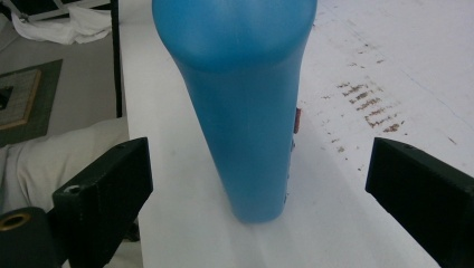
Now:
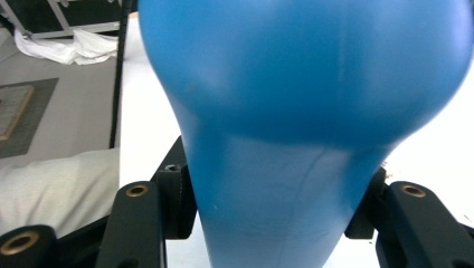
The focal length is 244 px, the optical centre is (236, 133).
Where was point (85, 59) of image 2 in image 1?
[85, 37]
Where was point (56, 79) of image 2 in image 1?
[60, 61]
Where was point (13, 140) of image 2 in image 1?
[32, 123]
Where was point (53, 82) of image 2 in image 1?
[58, 63]
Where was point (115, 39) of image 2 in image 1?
[109, 13]
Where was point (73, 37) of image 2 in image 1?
[69, 15]
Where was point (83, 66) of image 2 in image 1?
[84, 45]
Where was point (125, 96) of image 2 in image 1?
[125, 62]
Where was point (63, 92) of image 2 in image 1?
[69, 72]
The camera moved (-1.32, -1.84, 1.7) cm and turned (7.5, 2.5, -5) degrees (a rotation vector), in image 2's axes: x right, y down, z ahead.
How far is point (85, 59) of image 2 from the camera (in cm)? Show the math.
In image 1: (85, 37)
Lens distortion: small
Corrected for the turn = (85, 37) rotated by (-7.5, -2.5, 5) degrees = (85, 57)
Shift in y = 57 − 59 = -2 px, too small to triangulate
Depth ≈ 156.4 cm
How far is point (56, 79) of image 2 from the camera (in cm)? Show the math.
In image 1: (60, 61)
Lens distortion: small
Corrected for the turn = (60, 61) rotated by (-7.5, -2.5, 5) degrees = (55, 78)
Shift in x = 55 − 56 = -1 px, too small to triangulate
Depth ≈ 143.3 cm
